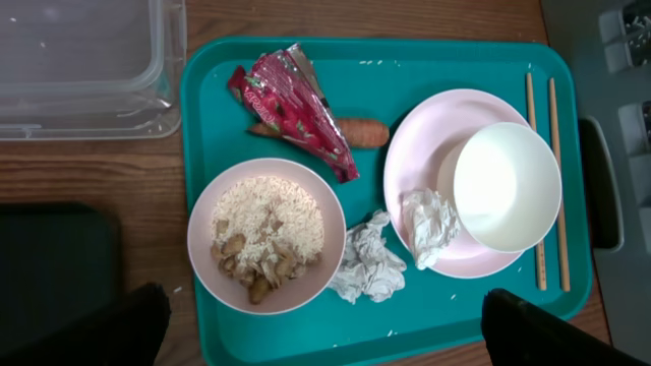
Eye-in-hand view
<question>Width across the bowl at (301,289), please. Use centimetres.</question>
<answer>12.0</answer>
